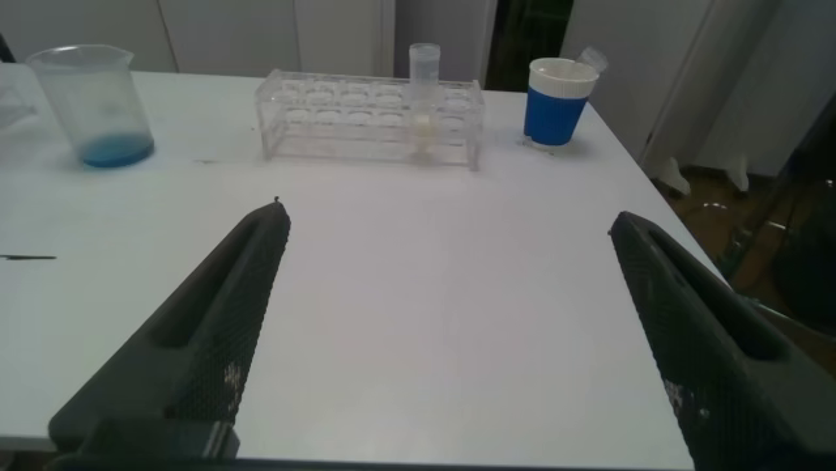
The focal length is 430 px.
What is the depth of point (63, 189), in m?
0.412
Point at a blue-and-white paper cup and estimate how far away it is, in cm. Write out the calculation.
Pixel: (562, 77)
Edges: (557, 144), (565, 59)
Size in the image = sqrt((565 - 557)^2 + (144 - 59)^2) = 85 px
True size ≈ 10.0 cm
Distance = focal length * true size / size in the image = 430 * 10.0 / 85 = 50.6 cm
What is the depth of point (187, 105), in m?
0.571
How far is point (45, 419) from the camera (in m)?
0.244
